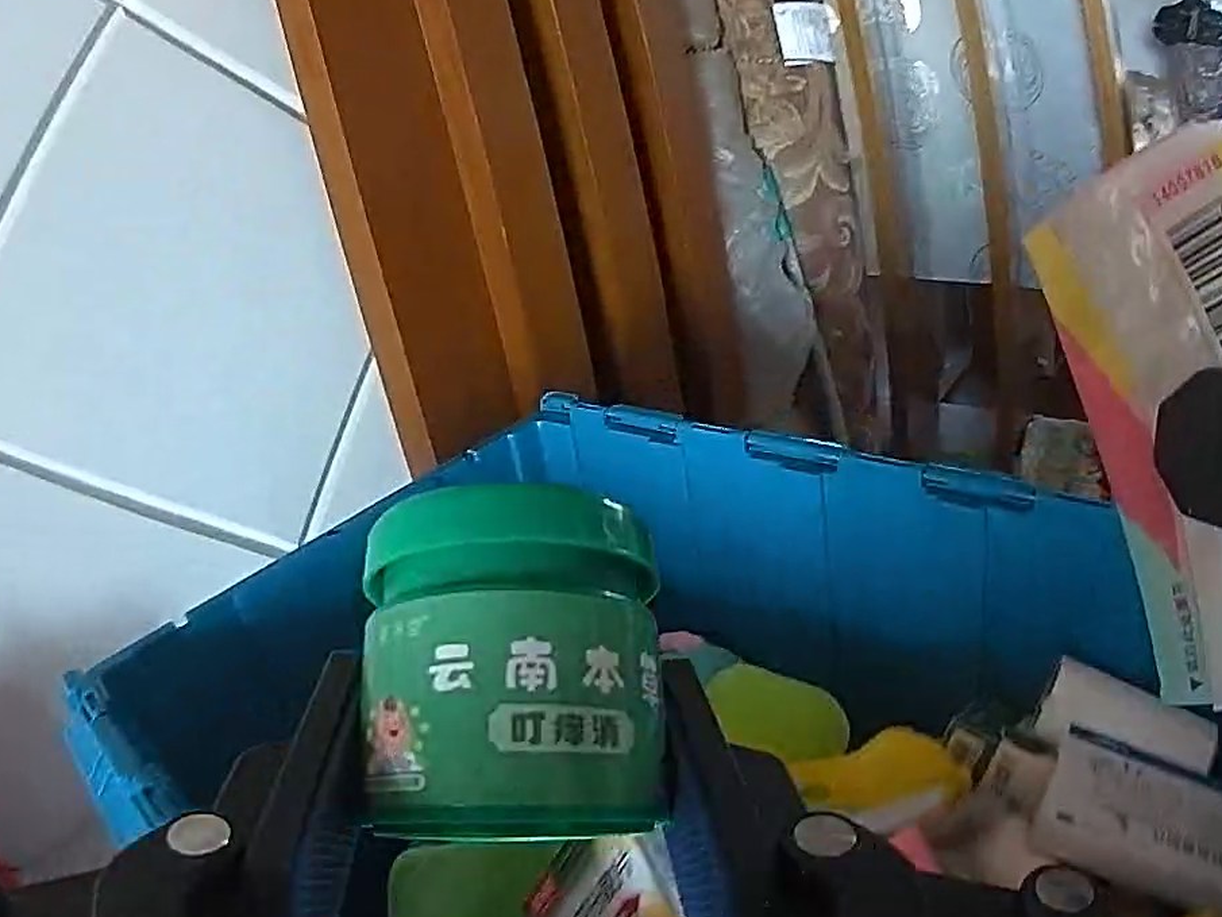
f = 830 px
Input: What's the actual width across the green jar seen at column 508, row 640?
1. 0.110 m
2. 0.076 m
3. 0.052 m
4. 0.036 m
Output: 4. 0.036 m
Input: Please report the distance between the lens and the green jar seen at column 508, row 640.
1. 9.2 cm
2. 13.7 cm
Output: 1. 9.2 cm
